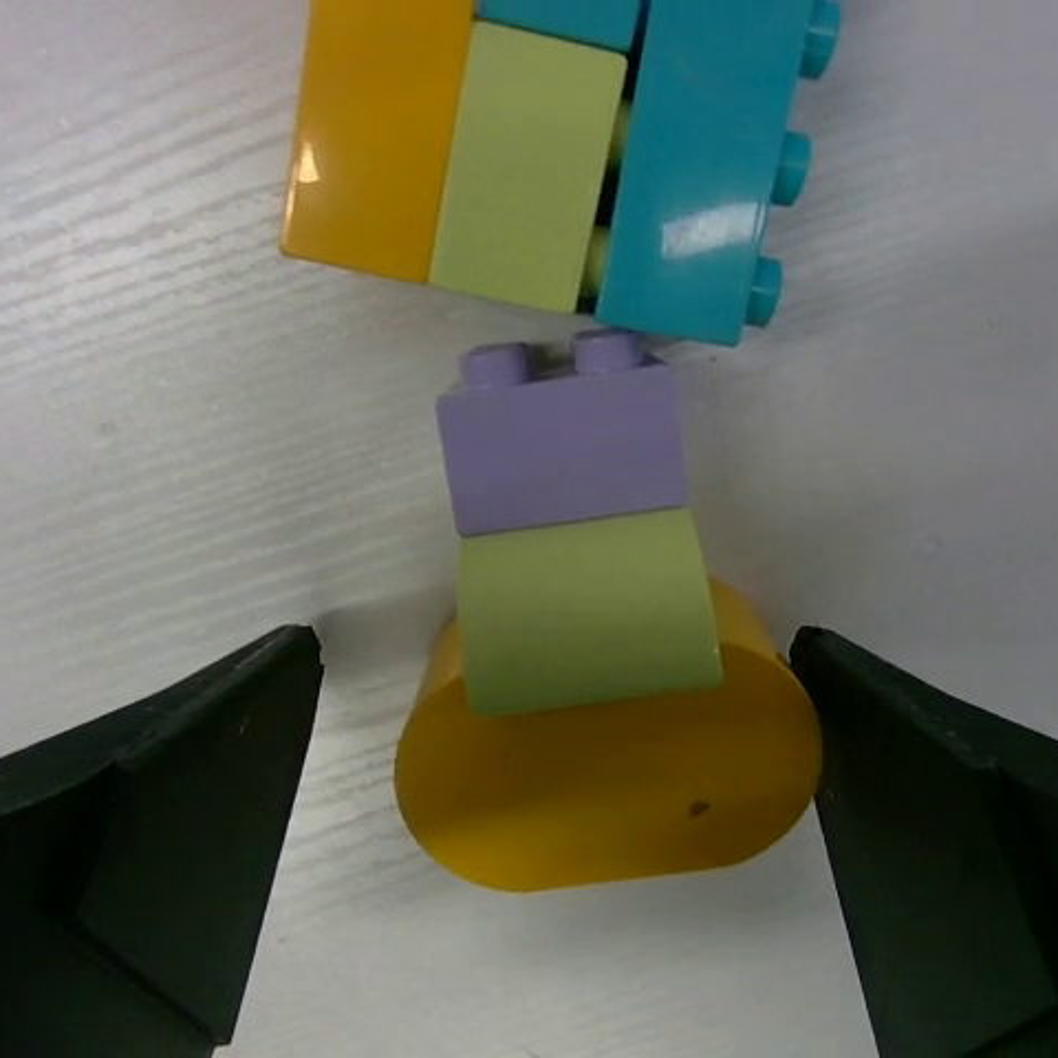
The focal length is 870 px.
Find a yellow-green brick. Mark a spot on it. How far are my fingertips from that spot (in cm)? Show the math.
Where the fingertips would meet: pixel (550, 647), depth: about 14.9 cm
Yellow-green brick: pixel (541, 98), depth: about 10.4 cm
Ahead = object depth - fingertip depth = 10.4 - 14.9 = -4.5 cm
Right of the fingertips: about -0.1 cm
Down from the fingertips: about -7.2 cm
Total distance = sqrt(ahead^2 + right^2 + down^2) = sqrt((-4.5)^2 + (-0.1)^2 + (-7.2)^2) = 8.5 cm
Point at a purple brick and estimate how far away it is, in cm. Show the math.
Position in the image: (569, 446)
Opposite edges: (443, 446), (677, 413)
Apparent size = sqrt((677 - 443)^2 + (446 - 413)^2) = 236 px
Physical size: about 3.1 cm
Depth = focal length * physical size / apparent size = 870 * 3.1 / 236 = 11.4 cm
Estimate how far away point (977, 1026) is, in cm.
8.3
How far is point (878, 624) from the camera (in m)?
0.154
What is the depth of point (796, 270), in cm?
13.8
